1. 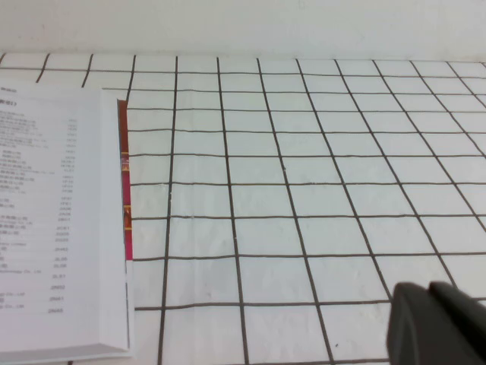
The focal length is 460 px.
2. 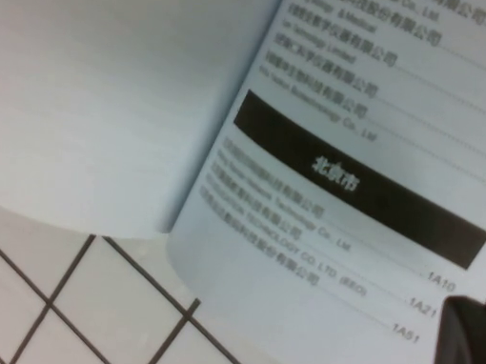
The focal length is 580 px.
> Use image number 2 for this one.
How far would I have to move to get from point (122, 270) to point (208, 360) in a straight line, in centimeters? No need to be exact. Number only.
5
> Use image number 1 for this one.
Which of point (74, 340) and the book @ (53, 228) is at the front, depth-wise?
point (74, 340)
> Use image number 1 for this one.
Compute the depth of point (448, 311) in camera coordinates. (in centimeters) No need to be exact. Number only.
10
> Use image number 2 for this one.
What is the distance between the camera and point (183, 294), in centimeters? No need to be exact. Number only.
21
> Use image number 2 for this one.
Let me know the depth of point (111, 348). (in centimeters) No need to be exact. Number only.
22
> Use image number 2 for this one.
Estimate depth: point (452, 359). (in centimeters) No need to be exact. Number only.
11
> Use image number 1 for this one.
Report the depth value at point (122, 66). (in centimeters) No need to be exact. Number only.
55
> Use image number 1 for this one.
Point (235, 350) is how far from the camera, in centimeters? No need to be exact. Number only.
27
